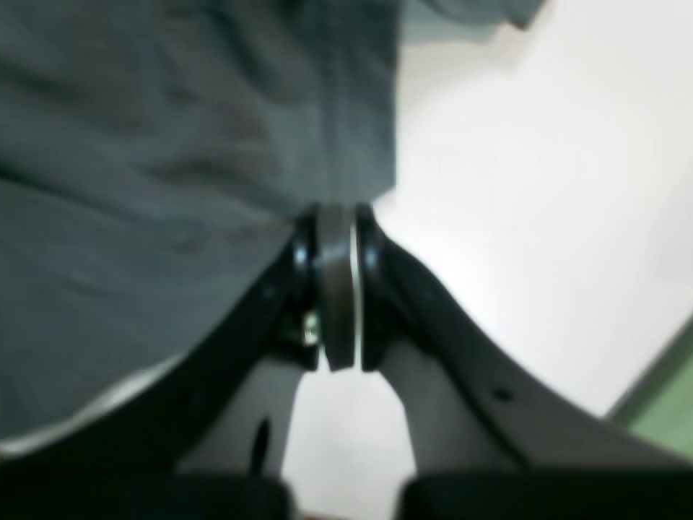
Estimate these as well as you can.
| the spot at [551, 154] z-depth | 7.0 inches |
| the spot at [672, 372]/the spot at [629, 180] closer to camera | The spot at [629, 180] |
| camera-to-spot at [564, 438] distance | 2.0 inches |
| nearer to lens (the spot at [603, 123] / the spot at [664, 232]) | The spot at [603, 123] |
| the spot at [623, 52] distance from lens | 6.7 inches |
